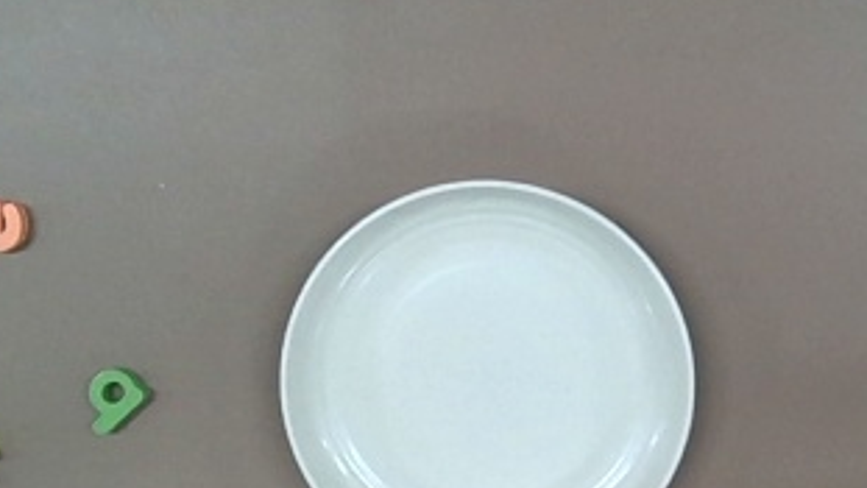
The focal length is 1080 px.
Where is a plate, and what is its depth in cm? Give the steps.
Position in the image: (486, 361)
Opposite edges: (282, 383), (692, 383)
Size in pixels = 692 - 282 = 410 px
Actual size ≈ 19.6 cm
Depth = focal length * actual size / size in pixels = 1080 * 19.6 / 410 = 51.6 cm
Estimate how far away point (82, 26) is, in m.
0.513
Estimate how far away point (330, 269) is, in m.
0.509
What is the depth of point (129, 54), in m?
0.515
